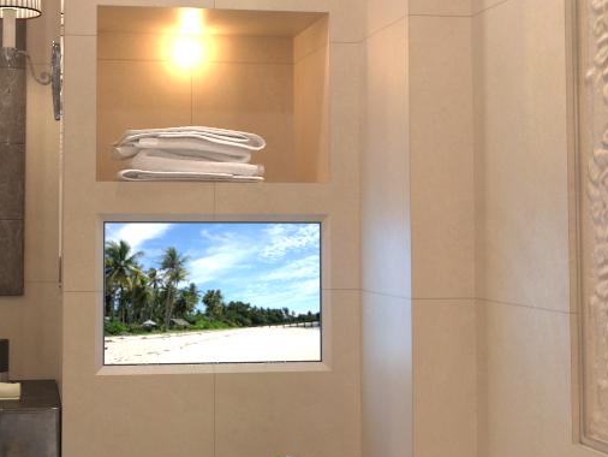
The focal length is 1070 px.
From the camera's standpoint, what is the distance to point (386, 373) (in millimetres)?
2597

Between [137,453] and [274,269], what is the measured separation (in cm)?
57

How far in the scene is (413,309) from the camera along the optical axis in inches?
95.7

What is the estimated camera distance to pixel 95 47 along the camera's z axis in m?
2.61

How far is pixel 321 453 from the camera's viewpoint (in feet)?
9.07

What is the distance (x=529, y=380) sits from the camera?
7.28 feet

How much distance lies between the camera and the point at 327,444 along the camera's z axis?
2768mm

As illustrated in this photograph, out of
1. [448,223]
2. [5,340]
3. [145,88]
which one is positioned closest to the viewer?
[448,223]

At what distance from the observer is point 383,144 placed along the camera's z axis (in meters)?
2.60

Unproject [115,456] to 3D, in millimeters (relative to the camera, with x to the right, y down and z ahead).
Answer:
(-464, 562, 2630)

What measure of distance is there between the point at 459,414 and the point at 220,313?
2.11 ft

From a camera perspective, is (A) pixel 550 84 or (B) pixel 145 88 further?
(B) pixel 145 88

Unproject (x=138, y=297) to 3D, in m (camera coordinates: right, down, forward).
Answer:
(-0.41, 0.17, 2.66)

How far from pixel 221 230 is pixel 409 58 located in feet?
2.16

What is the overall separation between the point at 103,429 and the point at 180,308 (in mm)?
353

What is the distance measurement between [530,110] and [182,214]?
0.92m

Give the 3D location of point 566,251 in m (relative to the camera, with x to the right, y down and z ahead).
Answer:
(0.49, 0.04, 2.07)

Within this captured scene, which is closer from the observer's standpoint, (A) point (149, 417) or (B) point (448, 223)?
(B) point (448, 223)

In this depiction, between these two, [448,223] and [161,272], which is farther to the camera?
[161,272]

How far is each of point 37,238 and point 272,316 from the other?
0.78m

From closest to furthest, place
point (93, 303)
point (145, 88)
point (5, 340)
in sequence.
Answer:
point (93, 303), point (5, 340), point (145, 88)

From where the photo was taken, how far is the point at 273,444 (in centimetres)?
273

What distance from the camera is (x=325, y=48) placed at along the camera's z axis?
111 inches
